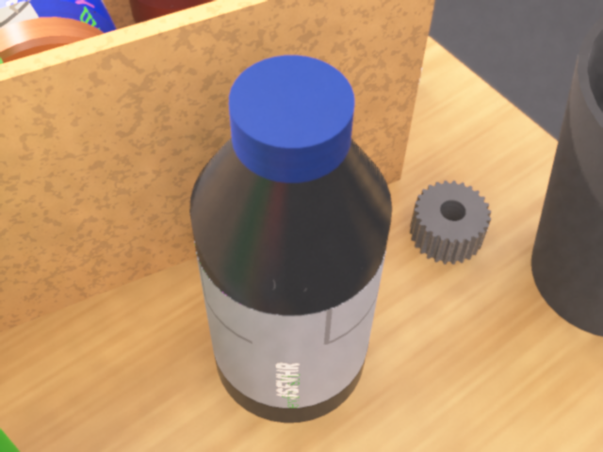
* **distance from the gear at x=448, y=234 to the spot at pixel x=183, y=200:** 10.5 centimetres
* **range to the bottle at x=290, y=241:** 20.2 centimetres
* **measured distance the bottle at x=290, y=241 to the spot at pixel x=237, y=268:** 1.7 centimetres
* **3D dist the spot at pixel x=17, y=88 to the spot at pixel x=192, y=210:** 5.9 centimetres
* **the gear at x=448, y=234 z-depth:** 31.4 centimetres
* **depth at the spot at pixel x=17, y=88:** 22.0 centimetres
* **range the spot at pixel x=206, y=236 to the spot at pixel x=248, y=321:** 3.0 centimetres
